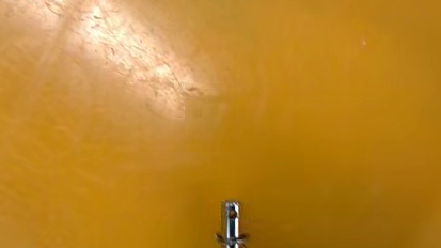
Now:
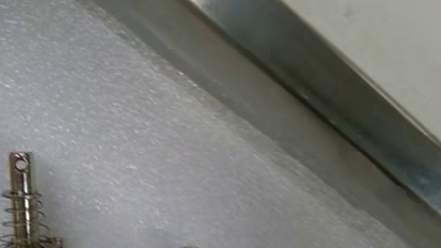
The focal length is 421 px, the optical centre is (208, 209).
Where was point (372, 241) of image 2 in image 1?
out of view
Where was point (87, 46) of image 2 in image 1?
out of view
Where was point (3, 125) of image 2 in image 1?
out of view
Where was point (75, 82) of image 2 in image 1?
out of view
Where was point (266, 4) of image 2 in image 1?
out of view
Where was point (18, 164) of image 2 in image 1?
out of view
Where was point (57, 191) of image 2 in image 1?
out of view
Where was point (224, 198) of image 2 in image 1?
out of view
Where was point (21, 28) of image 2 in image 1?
out of view
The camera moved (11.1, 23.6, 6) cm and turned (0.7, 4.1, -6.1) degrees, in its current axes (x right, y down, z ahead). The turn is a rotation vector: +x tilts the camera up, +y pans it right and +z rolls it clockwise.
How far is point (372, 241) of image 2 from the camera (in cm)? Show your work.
Match in image 1: out of view, so can't triangulate
Depth ≈ 11.8 cm
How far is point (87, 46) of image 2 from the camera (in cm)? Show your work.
Match in image 1: out of view, so can't triangulate
Depth ≈ 10.2 cm
